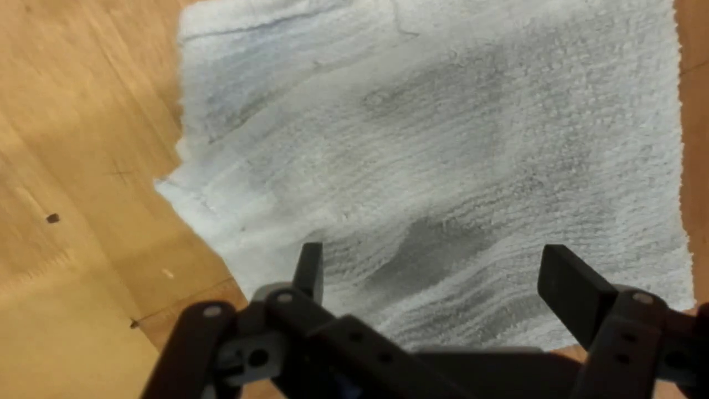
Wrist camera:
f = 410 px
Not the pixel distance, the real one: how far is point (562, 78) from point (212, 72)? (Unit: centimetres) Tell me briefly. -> Roughly 14.2 cm.
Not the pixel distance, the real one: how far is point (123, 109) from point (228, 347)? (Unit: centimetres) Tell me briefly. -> Roughly 12.5 cm.
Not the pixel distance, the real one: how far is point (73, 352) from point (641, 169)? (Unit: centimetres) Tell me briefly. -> Roughly 29.1 cm.
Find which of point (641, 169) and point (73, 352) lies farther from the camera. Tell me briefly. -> Point (73, 352), by depth.
